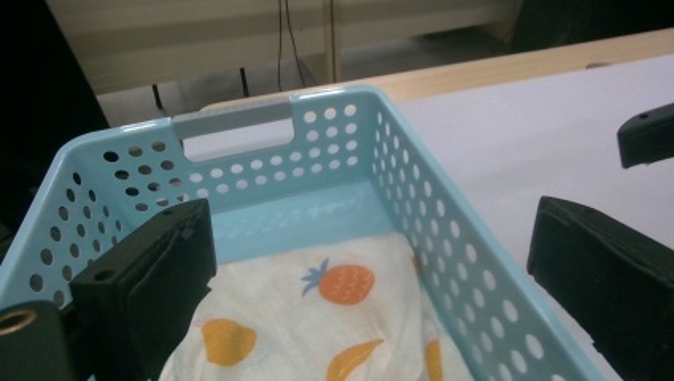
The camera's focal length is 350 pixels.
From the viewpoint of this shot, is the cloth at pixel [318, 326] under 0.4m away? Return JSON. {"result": true}
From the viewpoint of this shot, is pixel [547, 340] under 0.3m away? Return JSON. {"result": true}
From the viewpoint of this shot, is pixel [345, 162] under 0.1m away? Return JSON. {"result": false}
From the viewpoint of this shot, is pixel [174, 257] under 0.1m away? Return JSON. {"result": true}
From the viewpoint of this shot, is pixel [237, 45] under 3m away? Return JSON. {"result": true}
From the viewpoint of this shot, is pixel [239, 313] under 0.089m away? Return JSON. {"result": false}
